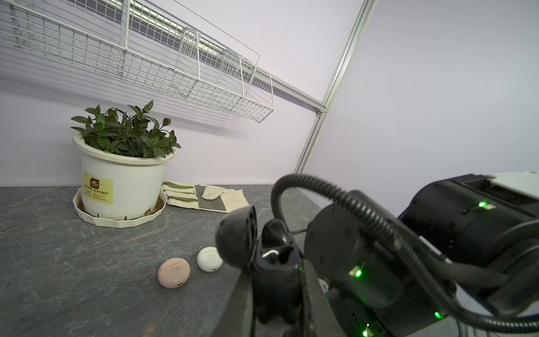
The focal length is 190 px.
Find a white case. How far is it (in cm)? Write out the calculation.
Location: (209, 259)
Edges: (202, 248), (214, 270)
Size in pixels = √((214 - 202)² + (270 - 248)²) = 25 px
Actual size ≈ 4.7 cm
Distance from the camera = focal length · actual size / size in pixels = 190 · 4.7 / 25 = 35.7 cm
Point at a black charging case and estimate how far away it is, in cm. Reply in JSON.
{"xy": [271, 277], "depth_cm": 6.9}
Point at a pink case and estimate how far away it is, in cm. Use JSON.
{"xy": [174, 273], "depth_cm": 31.6}
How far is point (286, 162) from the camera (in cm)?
93.4
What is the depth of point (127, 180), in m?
0.36
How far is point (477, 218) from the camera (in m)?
0.13
